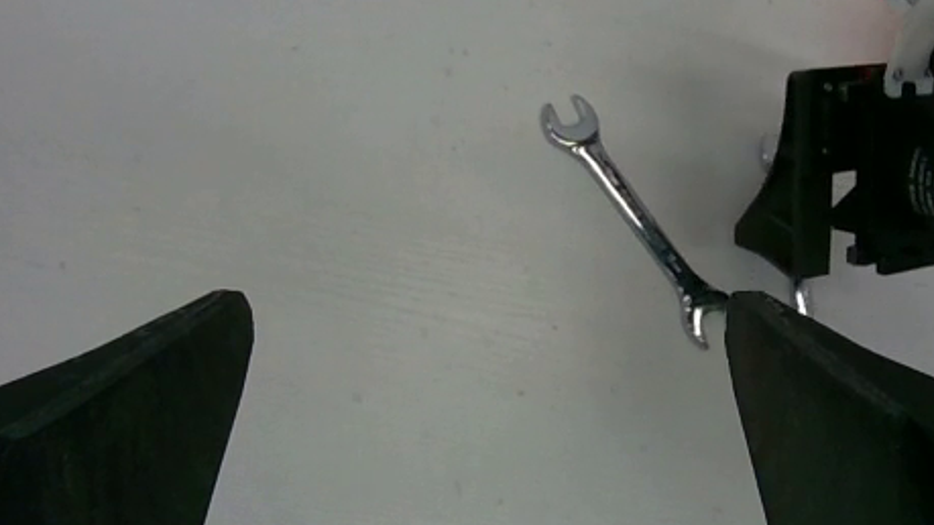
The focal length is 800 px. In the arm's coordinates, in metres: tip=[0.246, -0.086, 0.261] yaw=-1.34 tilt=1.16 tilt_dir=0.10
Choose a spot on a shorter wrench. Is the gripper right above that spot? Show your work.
Shorter wrench: pixel (578, 139)
Spot straight below the gripper: (358, 384)
Error right in the image ≈ 0.122 m
Error up in the image ≈ 0.142 m
Image right, in the arm's axes = (cos(yaw), sin(yaw)) = (cos(-1.34), sin(-1.34)) = (0.229, -0.973)
Image up, in the arm's axes = (-sin(yaw), cos(yaw)) = (0.973, 0.229)
Move = error right × image right + error up × image up = 0.122 × (0.229, -0.973) + 0.142 × (0.973, 0.229) = (0.166, -0.086) m
New position = tip + move = (0.246, -0.086) + (0.166, -0.086) = (0.412, -0.172) m
Length of the move = √(0.166² + (-0.086)²) = 0.187 m
Lined up (within 0.02 m)? 0.187 ≥ 0.02, so no
